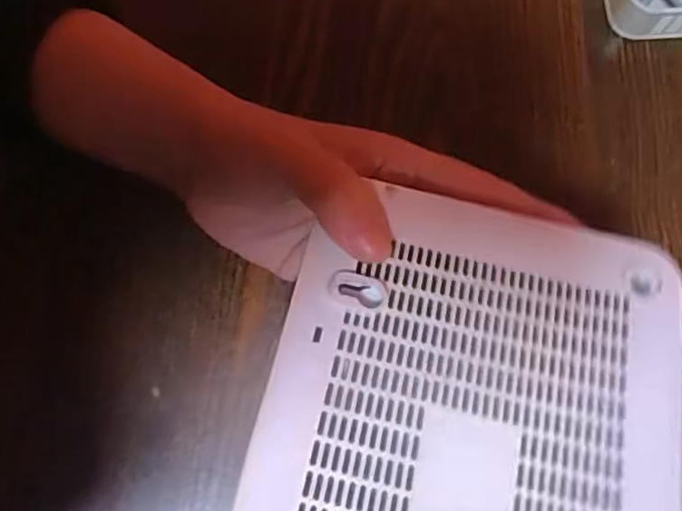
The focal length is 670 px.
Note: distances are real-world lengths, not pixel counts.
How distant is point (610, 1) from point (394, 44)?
0.354 feet

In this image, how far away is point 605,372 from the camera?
20.3 cm

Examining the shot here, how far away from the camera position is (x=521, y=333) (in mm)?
206

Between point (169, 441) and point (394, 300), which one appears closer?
point (394, 300)

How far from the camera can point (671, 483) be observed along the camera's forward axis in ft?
0.644

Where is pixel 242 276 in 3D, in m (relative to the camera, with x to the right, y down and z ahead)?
(-0.045, 0.008, 0.314)

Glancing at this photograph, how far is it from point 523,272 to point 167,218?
171mm

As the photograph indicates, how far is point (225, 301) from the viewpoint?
31.4 cm

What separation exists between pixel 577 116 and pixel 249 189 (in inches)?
6.73

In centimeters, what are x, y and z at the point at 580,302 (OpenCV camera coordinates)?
(7.4, 1.3, 20.9)

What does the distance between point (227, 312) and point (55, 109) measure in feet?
0.380

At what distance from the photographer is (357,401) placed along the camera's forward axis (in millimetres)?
198

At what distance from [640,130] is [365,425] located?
0.212 m

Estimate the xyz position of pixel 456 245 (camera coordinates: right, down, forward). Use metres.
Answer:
(0.037, -0.004, 0.214)

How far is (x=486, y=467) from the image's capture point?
7.64 inches

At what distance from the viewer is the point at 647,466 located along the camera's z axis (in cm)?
19.6

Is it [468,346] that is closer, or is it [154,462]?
[468,346]

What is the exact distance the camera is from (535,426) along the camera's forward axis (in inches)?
7.79

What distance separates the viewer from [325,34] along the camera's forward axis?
0.335 metres

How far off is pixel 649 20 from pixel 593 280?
6.91 inches
